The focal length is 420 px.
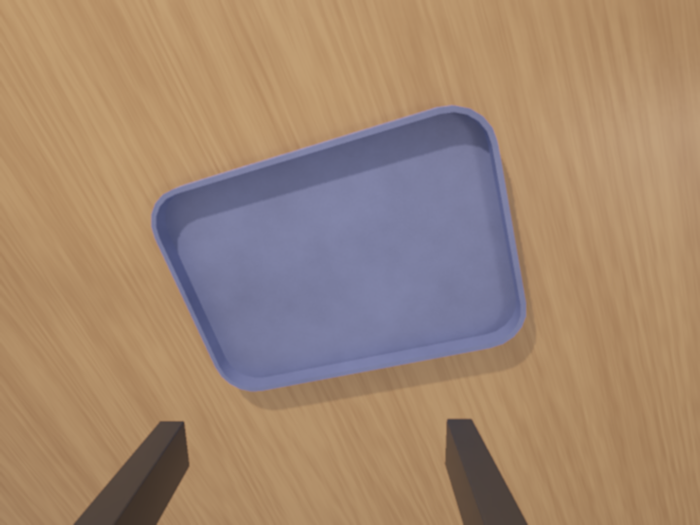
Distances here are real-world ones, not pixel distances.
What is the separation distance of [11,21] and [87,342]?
0.208m

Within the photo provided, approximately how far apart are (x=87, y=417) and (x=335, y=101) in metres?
0.314

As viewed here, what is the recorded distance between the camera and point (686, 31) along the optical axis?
0.667 ft

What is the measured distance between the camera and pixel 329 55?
22.4 cm

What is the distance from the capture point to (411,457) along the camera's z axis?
0.317 m

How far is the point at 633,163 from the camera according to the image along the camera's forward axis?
22.7cm

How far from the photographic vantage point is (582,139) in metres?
0.225

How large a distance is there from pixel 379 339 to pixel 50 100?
0.815 ft

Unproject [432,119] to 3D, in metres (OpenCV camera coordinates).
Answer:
(0.044, -0.078, 0.227)

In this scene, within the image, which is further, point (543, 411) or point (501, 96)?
point (543, 411)

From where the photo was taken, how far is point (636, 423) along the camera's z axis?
28.5 cm

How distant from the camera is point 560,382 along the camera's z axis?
280 millimetres

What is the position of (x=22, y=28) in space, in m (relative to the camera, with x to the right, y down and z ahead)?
(-0.184, -0.131, 0.235)

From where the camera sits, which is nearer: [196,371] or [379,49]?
[379,49]

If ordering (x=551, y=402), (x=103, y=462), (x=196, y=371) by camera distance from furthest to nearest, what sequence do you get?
(x=103, y=462)
(x=196, y=371)
(x=551, y=402)

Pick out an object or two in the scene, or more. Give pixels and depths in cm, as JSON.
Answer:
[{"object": "tray", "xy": [349, 253], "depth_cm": 26.0}]

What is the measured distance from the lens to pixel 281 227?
0.259 metres

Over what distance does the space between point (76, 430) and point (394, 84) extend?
36.1 cm
